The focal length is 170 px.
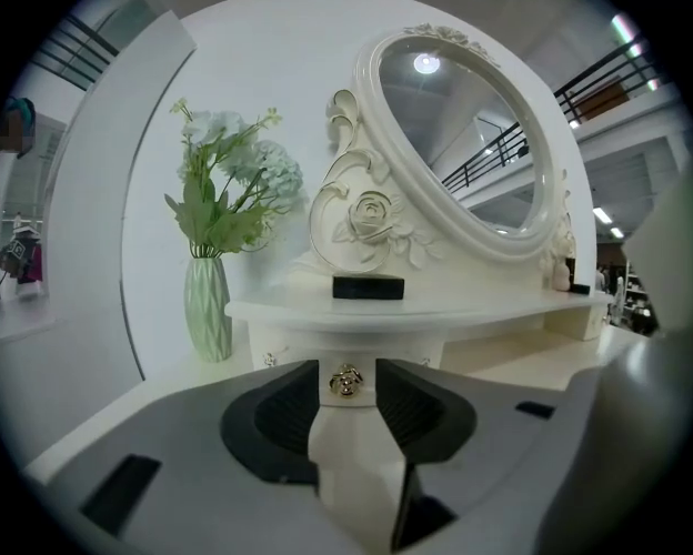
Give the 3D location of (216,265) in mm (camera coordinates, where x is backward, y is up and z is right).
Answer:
(-159, 13, -146)

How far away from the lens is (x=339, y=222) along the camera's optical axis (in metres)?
0.227

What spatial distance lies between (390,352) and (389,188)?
0.218 metres

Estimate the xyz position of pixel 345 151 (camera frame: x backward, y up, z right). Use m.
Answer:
(-0.210, 0.185, 0.000)

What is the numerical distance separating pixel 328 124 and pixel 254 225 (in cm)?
20.4

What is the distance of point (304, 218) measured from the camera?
0.236 m

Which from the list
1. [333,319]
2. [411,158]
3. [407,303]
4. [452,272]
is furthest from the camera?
[452,272]

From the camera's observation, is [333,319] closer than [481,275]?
Yes

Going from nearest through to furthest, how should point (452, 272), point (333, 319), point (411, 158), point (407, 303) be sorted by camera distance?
point (333, 319) < point (407, 303) < point (411, 158) < point (452, 272)

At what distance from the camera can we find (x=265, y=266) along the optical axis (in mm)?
276

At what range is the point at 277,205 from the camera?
17.4cm

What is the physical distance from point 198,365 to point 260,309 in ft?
0.499

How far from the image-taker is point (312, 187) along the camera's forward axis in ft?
0.738

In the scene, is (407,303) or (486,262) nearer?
(407,303)

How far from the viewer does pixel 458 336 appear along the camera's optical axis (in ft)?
0.795

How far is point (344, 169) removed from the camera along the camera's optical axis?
0.218 m

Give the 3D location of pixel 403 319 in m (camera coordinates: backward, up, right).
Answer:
(-0.103, -0.027, 0.037)

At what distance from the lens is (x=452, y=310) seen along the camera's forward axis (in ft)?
0.358

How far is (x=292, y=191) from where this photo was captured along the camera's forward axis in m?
0.142

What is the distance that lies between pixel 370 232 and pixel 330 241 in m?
0.056

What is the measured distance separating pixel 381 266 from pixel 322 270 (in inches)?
3.28

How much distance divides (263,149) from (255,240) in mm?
101

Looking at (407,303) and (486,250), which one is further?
(486,250)
